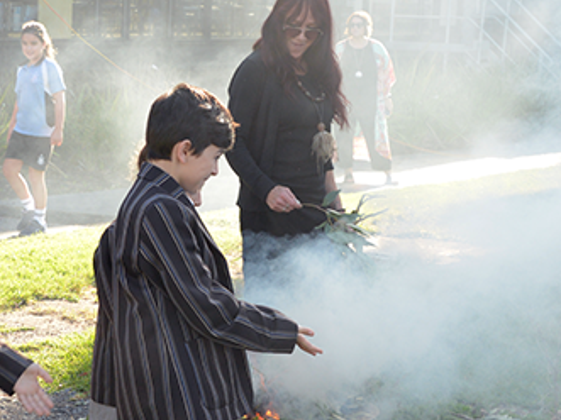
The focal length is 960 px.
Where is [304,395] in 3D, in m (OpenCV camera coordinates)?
(0.09, 0.69, 3.62)

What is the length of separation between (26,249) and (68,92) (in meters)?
5.89

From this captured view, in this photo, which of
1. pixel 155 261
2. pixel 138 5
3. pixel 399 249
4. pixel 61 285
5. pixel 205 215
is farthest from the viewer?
pixel 138 5

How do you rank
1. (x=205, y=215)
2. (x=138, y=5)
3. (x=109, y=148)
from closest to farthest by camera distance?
(x=205, y=215)
(x=109, y=148)
(x=138, y=5)

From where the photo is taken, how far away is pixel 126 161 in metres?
11.5

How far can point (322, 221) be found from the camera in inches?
161

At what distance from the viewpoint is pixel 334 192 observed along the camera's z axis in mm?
4178

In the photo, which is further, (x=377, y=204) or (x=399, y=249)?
(x=377, y=204)

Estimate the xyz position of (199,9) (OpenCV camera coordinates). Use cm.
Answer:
(-138, -342, 1633)

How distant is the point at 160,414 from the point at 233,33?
1500 centimetres

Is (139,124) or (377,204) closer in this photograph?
(377,204)

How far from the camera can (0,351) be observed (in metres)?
2.45

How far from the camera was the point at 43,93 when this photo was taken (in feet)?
25.8

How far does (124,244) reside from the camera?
262 cm

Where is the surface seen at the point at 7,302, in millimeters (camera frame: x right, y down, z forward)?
(-1745, 594, 6058)

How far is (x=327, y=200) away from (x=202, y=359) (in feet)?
5.27

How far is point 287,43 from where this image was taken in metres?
4.08

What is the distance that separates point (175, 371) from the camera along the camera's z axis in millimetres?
2606

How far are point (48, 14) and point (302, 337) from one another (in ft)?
39.6

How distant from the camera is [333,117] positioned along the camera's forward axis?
4273 millimetres

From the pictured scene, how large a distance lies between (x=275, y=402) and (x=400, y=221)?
5630 mm

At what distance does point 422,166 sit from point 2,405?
884 cm
